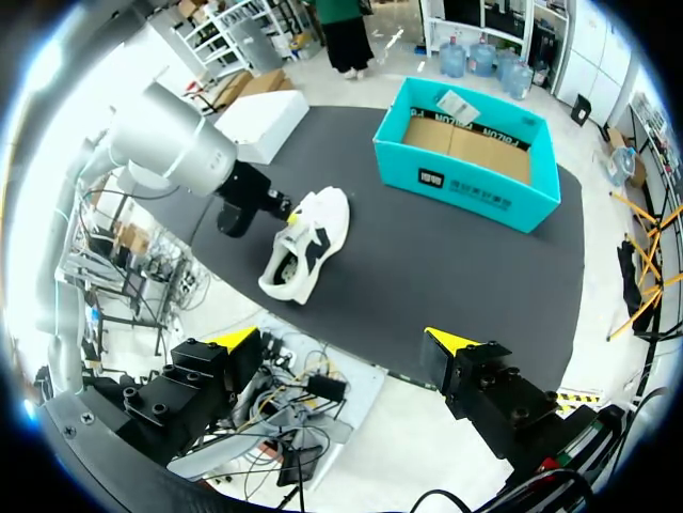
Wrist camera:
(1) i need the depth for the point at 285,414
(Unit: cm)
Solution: That's 94.9 cm.
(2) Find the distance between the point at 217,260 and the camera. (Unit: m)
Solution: Roughly 0.627 m from the viewpoint.
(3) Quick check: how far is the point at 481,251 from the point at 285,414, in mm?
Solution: ~1175 mm
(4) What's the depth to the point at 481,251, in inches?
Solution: Somewhere near 17.3 in.
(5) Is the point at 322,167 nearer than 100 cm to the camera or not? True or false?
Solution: true
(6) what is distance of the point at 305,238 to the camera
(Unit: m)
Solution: I'd estimate 0.450 m.
